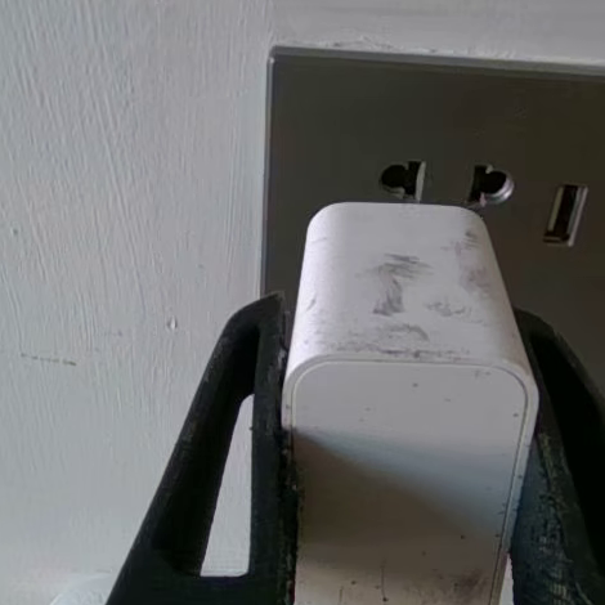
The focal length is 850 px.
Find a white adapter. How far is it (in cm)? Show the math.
Position in the image: (409, 429)
Edge pixels: (292, 451), (529, 451)
Size in pixels = 529 - 292 = 237 px
True size ≈ 2.8 cm
Depth = focal length × true size / size in pixels = 850 × 2.8 / 237 = 10.0 cm
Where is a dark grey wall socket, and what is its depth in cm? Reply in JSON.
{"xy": [498, 197], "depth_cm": 16.9}
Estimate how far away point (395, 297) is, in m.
0.10
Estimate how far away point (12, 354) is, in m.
0.20
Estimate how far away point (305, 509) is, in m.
0.10
